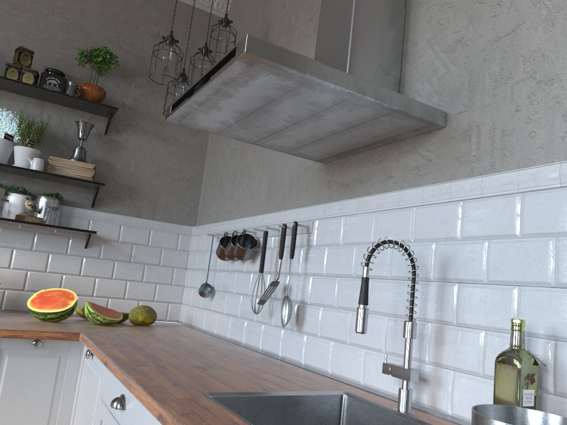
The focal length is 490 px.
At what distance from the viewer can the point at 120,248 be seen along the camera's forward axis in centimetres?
318

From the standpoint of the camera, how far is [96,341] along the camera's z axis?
202 cm

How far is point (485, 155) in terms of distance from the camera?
1426 mm

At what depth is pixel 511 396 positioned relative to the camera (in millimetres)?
1047

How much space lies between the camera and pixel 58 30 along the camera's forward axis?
10.3ft

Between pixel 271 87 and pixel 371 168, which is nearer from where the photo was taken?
pixel 271 87

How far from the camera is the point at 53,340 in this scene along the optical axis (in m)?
2.23

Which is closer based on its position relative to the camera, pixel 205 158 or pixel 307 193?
pixel 307 193

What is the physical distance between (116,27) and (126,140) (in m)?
0.78

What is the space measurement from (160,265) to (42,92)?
1280 millimetres

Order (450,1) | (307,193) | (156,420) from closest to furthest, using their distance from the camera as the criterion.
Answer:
1. (156,420)
2. (450,1)
3. (307,193)

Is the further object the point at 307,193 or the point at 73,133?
the point at 73,133

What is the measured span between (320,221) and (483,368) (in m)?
0.95

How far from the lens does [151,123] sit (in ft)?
11.2

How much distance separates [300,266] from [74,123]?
1.95 meters

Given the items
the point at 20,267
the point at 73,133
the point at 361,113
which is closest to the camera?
the point at 361,113

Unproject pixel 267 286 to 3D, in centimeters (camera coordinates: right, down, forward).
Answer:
(-18, 35, 235)

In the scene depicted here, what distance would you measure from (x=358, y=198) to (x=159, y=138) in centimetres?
204

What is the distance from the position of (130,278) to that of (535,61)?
270 centimetres

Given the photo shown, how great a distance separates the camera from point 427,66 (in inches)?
67.3

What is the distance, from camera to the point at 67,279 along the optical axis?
3005mm

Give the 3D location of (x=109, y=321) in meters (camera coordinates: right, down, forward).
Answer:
(-1.04, 0.58, 2.61)

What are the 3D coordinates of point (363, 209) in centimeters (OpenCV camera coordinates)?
(22, -1, 181)
